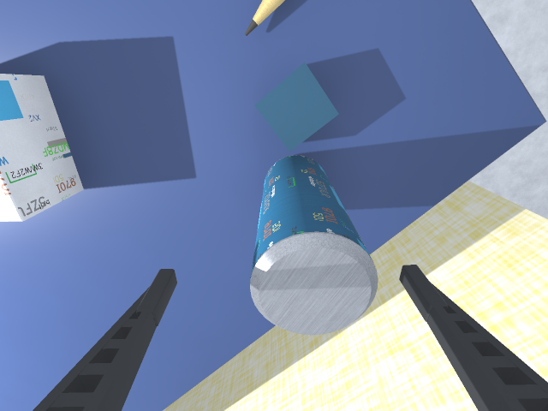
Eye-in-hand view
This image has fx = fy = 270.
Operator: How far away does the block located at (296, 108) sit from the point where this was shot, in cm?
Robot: 17.9
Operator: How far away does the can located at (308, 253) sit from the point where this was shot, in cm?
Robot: 9.9
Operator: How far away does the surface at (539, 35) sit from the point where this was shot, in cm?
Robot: 85.2
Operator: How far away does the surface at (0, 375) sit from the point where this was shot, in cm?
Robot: 34.1
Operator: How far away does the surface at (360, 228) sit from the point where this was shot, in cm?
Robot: 24.6
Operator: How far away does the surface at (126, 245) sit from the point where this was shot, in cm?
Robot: 25.8
